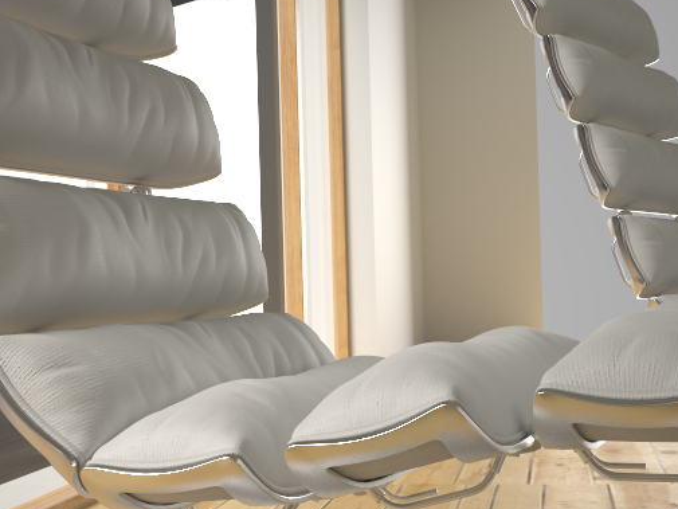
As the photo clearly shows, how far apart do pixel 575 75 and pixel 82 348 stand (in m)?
1.22

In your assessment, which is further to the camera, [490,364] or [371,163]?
[371,163]

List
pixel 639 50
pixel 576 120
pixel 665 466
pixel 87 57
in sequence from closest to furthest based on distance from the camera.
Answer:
pixel 87 57 → pixel 576 120 → pixel 639 50 → pixel 665 466

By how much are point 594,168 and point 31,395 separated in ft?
4.04

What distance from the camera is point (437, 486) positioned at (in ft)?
7.98

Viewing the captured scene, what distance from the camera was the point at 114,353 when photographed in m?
0.91

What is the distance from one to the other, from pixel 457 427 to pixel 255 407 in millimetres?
180

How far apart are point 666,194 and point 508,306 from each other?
212 inches

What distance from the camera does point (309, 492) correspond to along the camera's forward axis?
0.88m

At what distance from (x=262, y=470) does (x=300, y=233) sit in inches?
144

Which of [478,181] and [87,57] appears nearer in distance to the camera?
[87,57]

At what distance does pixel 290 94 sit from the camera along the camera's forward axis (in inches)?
175

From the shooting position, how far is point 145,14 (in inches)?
52.2

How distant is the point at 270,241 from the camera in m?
4.05

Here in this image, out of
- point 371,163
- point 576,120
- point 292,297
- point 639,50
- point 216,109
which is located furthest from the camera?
point 371,163

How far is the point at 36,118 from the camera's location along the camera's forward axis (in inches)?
40.6

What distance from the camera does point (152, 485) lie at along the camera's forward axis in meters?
0.81

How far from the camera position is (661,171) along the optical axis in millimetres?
1997

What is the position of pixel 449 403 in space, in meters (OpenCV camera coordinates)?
(0.07, 0.09, 0.73)

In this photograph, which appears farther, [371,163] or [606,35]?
[371,163]

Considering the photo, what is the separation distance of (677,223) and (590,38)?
0.39 m

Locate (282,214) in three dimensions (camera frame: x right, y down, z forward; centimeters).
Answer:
(-20, -14, 425)

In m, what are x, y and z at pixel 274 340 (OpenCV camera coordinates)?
(-0.06, 0.09, 1.18)
